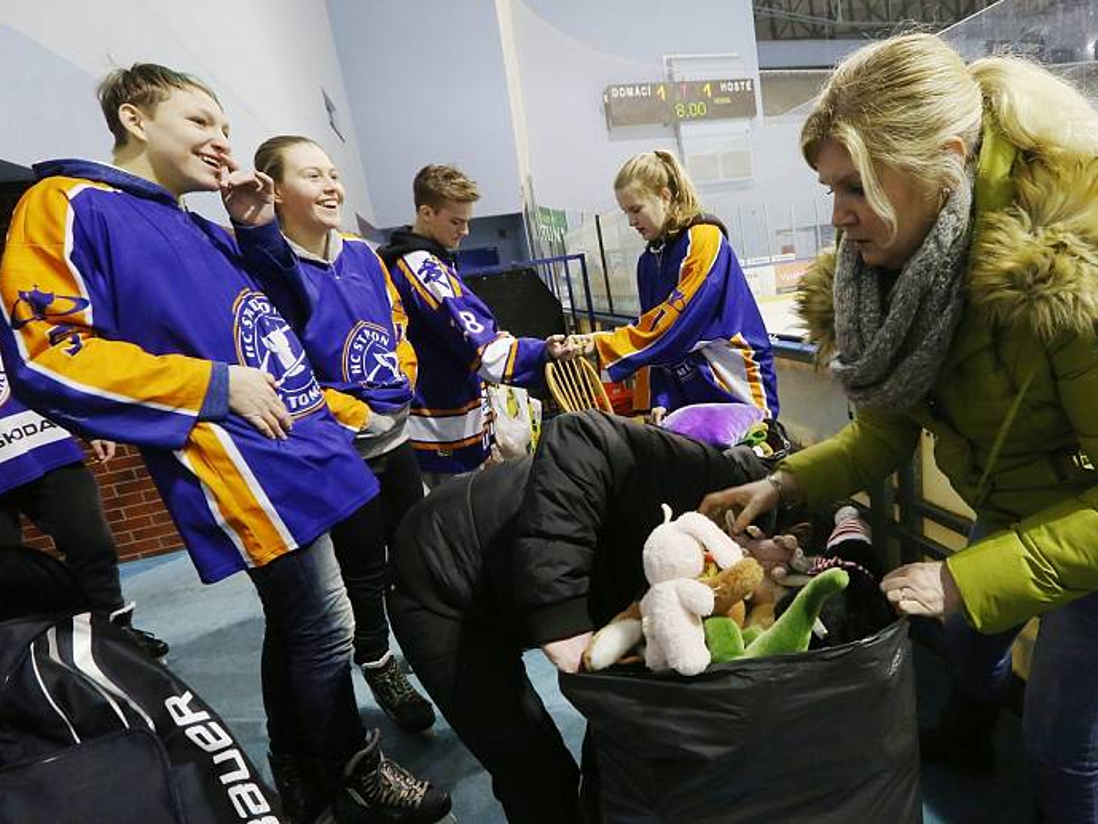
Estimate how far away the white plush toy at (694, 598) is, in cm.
70.9
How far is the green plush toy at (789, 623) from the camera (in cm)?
69.5
